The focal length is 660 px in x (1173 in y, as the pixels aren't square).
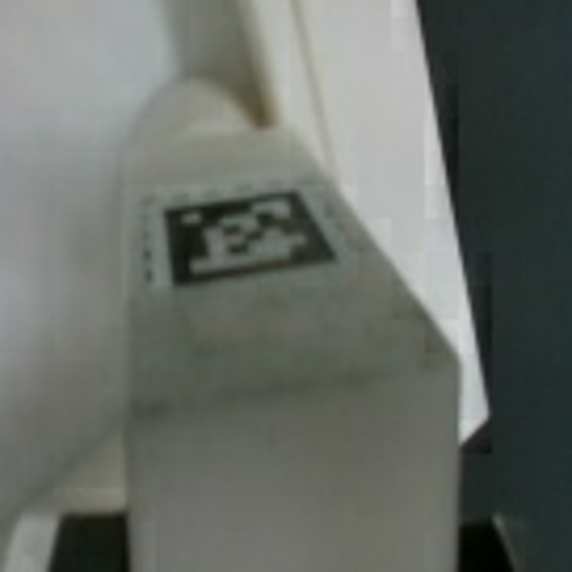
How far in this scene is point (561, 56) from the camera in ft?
0.564

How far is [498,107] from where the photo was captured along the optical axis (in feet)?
0.558

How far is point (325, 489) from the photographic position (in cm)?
6.6

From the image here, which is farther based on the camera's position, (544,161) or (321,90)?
(544,161)

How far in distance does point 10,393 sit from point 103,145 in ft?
0.122

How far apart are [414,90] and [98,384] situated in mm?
76

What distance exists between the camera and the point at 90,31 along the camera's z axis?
0.133 meters

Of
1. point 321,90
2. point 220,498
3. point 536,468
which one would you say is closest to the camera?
point 220,498

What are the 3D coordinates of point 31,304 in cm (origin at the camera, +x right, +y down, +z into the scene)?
(-5.5, 0.2, 14.0)

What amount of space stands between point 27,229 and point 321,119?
6.3 cm

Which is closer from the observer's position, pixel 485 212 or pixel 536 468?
pixel 485 212

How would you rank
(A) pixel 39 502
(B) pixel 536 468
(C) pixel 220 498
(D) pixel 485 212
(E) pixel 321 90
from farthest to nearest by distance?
(B) pixel 536 468, (D) pixel 485 212, (A) pixel 39 502, (E) pixel 321 90, (C) pixel 220 498

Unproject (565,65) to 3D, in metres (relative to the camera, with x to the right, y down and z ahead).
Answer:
(0.070, -0.032, 0.173)

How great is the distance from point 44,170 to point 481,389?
0.322 ft

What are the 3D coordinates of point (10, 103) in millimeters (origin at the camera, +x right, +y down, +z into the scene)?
(-56, -21, 131)

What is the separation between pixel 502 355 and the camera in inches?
7.26

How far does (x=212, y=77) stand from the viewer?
0.459ft

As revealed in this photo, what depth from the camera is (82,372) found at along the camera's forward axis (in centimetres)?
14.5

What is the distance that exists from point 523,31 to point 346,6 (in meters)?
0.065

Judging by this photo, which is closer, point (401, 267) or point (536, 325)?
point (401, 267)

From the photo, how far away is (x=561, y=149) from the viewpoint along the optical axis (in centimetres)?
17.7

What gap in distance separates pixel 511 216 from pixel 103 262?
104 millimetres

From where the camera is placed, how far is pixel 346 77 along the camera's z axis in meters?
0.126
